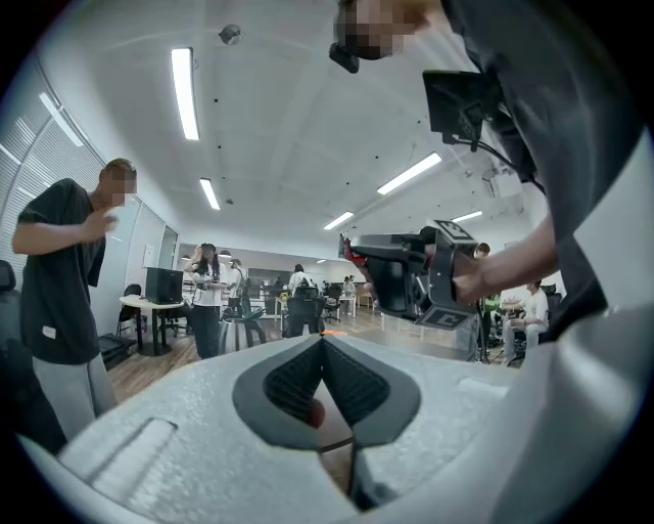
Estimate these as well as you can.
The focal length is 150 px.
Relative to the camera, point x=208, y=156 sits at a depth of 248 cm.
Seen from the camera, point x=314, y=304 lies at a depth of 201 cm.
Of point x=304, y=252 and point x=218, y=244, the lower depth value goes to point x=218, y=244.
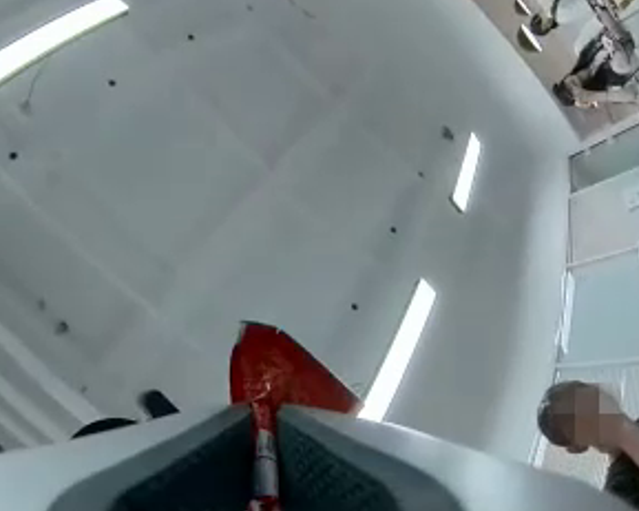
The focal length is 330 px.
Relative to the camera, point x=376, y=266 sits at a depth of 353 cm.
Seen from the camera, point x=337, y=140 lies at a depth of 369 cm.
Of point x=189, y=374 and point x=385, y=178, the lower depth value goes to point x=189, y=374.
